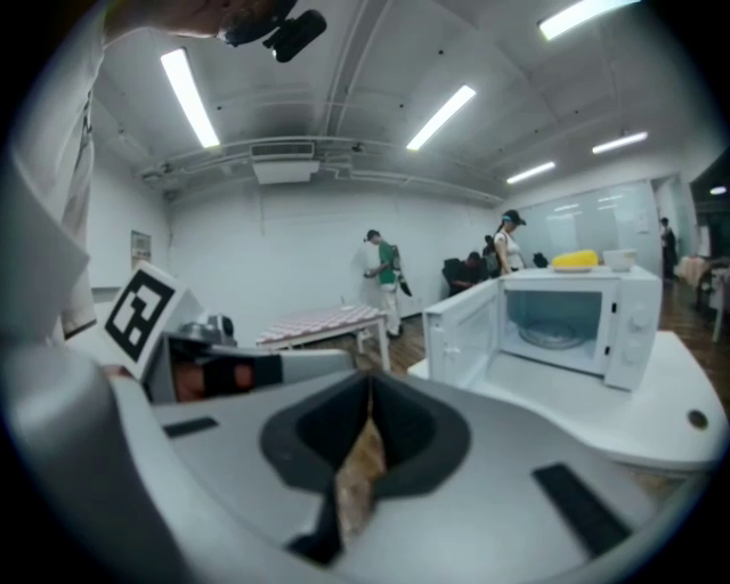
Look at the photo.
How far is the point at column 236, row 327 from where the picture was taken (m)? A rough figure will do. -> 2.40m
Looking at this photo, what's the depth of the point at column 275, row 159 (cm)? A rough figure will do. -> 195cm
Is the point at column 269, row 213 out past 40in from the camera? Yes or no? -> yes
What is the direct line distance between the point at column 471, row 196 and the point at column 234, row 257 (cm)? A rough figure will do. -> 577cm
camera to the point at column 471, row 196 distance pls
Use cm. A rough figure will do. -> 411cm
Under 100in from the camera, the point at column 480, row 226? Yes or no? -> no
